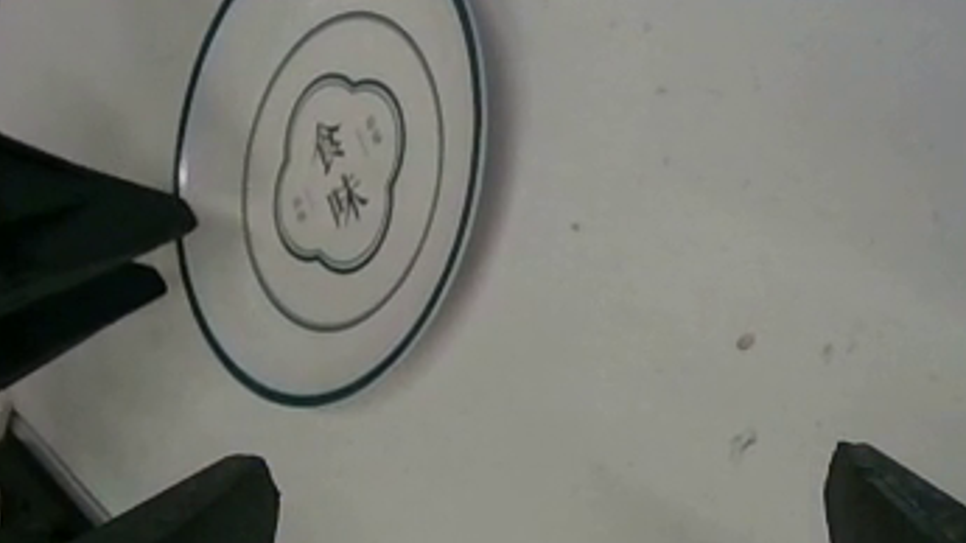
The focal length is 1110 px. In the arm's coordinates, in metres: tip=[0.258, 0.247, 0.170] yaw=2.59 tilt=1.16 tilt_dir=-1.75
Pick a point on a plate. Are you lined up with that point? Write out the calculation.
Plate: pixel (331, 127)
Where the gripper would land, going straight down: (962, 477)
Offset right in the picture ≈ -0.228 m
Offset up in the picture ≈ 0.133 m
Picture right, in the arm's axes = (cos(yaw), sin(yaw)) = (cos(2.59), sin(2.59)) = (-0.852, 0.524)
Picture up, in the arm's axes = (-sin(yaw), cos(yaw)) = (-0.524, -0.852)
Move = offset right * picture right + offset up * picture up = -0.228 * (-0.852, 0.524) + 0.133 * (-0.524, -0.852) = (0.125, -0.233) m
Goal = tip + move = (0.258, 0.247) + (0.125, -0.233) = (0.383, 0.014) m
Length of the move = sqrt(0.125^2 + (-0.233)^2) = 0.264 m
Lined up (within 0.02 m)? 0.264 >= 0.02, so no
